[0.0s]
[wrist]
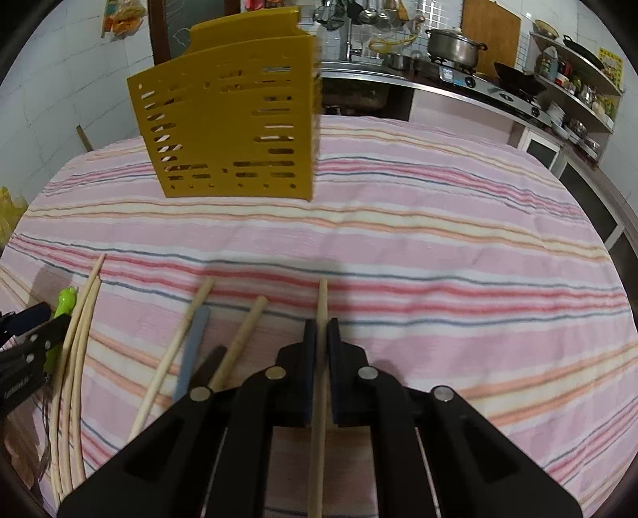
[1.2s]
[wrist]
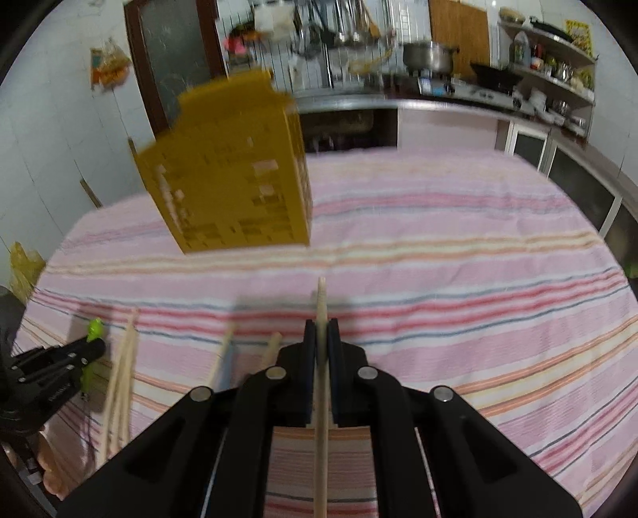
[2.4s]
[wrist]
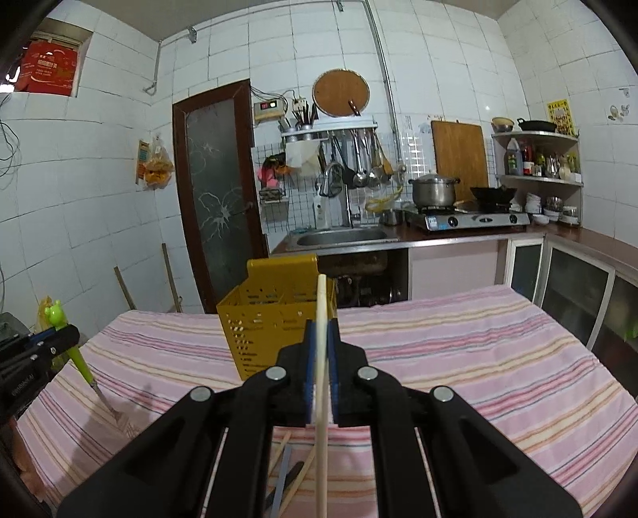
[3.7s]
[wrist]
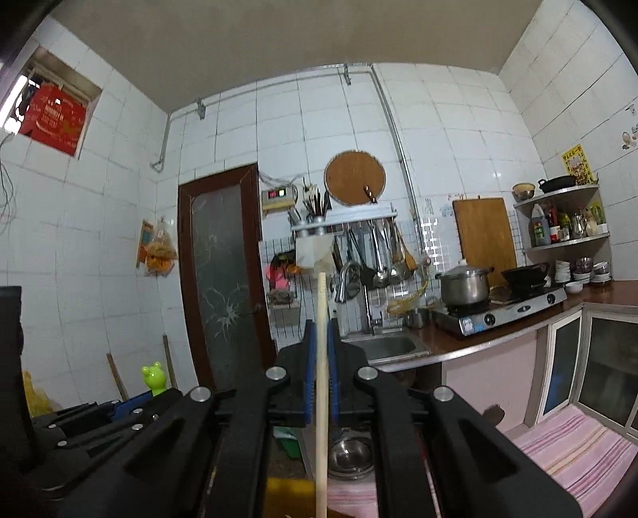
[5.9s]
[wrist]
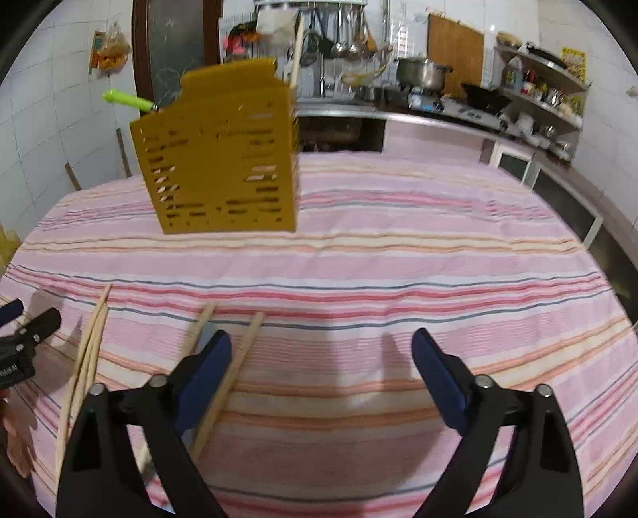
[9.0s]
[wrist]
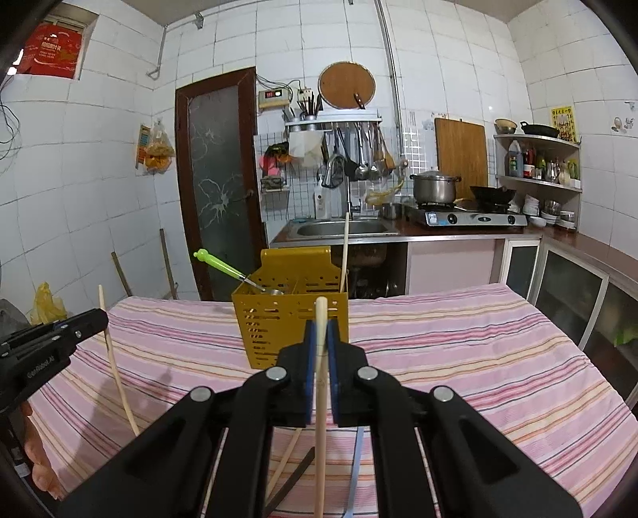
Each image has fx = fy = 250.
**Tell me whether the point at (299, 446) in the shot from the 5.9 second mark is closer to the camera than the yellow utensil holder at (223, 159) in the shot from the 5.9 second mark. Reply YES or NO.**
YES

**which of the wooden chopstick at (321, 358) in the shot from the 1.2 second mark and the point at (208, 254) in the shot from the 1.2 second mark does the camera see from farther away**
the point at (208, 254) in the shot from the 1.2 second mark

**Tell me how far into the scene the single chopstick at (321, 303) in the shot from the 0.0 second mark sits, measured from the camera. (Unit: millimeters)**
128 mm

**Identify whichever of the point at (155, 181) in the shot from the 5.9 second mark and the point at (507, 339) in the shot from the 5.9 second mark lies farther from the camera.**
the point at (155, 181) in the shot from the 5.9 second mark

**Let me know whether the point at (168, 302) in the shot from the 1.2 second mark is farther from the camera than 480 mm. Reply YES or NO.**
NO

